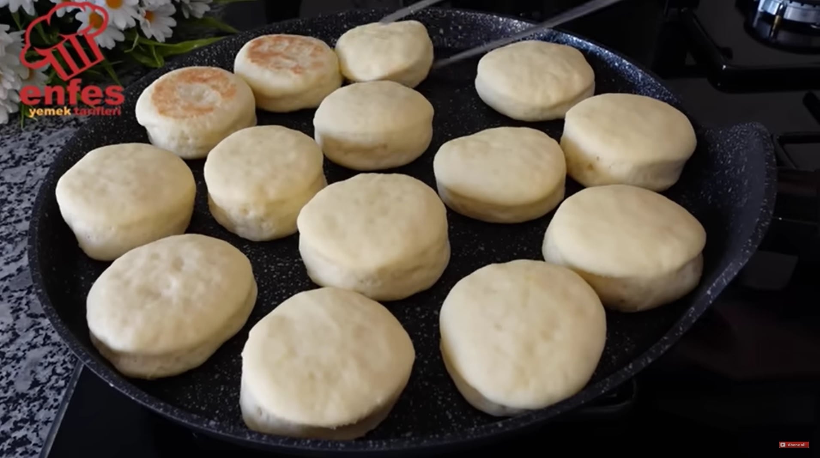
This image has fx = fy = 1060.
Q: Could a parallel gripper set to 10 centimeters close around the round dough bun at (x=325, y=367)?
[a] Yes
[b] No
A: [a]
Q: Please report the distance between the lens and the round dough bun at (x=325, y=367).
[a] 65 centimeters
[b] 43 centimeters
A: [b]
